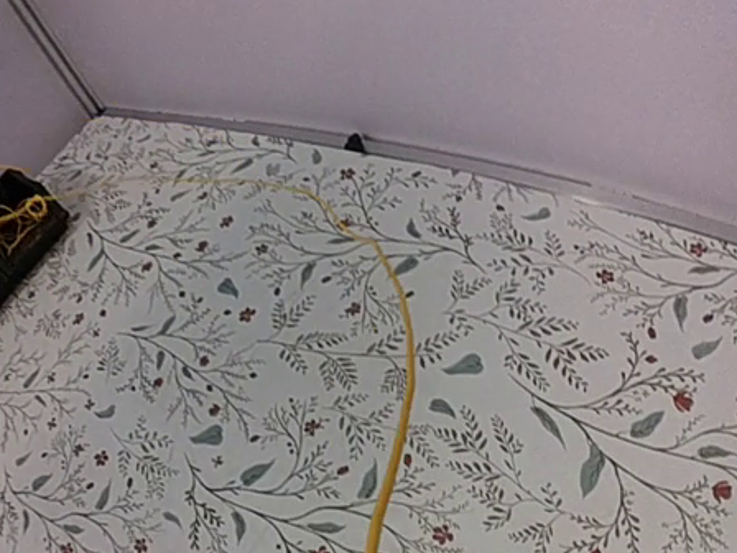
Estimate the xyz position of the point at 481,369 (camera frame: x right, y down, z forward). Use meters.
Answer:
(0.088, 0.072, 0.429)

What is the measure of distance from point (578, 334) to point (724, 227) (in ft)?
0.610

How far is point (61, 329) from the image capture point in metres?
0.599

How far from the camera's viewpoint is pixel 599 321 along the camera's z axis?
424mm

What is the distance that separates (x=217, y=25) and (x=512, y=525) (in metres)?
0.621

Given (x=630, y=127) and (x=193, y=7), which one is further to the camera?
(x=193, y=7)

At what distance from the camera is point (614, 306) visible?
42.7 centimetres

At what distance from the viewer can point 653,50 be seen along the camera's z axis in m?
0.376

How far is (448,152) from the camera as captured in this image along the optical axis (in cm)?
60.0

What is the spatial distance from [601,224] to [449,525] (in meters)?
0.294

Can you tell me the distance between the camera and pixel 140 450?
46.7cm

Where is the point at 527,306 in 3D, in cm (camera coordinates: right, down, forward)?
(13.1, 2.4, 45.1)

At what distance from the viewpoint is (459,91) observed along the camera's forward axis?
1.731 ft

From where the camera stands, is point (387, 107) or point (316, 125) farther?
point (316, 125)

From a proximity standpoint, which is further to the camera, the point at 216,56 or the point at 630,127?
the point at 216,56

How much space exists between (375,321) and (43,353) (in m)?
0.407

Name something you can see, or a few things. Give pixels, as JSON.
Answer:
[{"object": "yellow cable", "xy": [393, 463]}]

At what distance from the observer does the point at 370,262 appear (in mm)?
525
